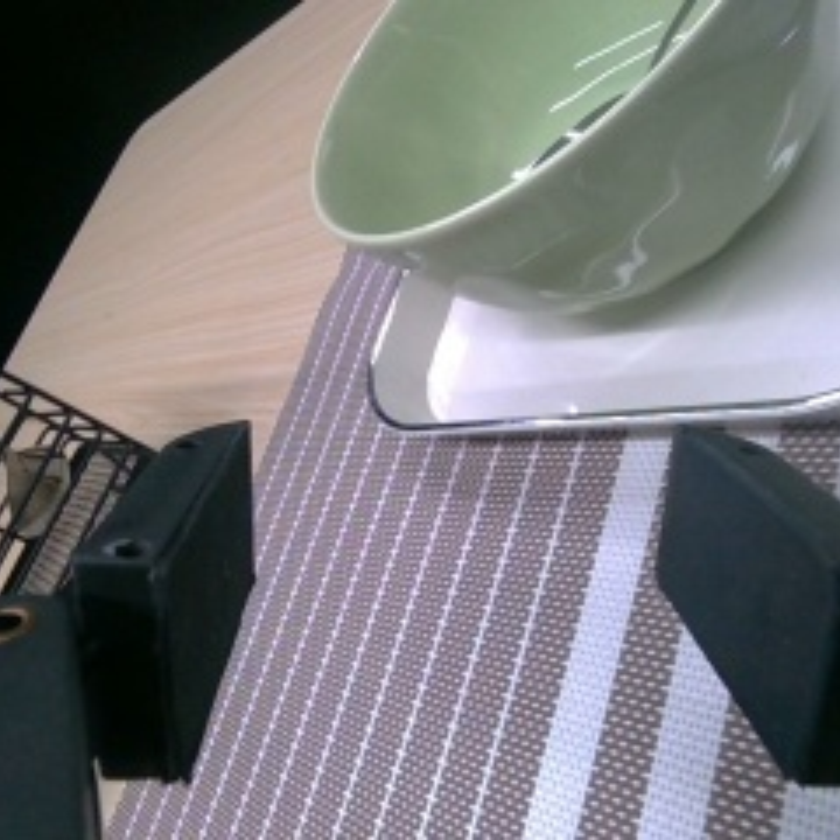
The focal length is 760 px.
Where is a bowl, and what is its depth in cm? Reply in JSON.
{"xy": [523, 82], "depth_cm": 21.5}
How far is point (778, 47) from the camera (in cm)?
12.8
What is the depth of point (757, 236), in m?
0.17
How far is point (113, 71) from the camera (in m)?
1.37
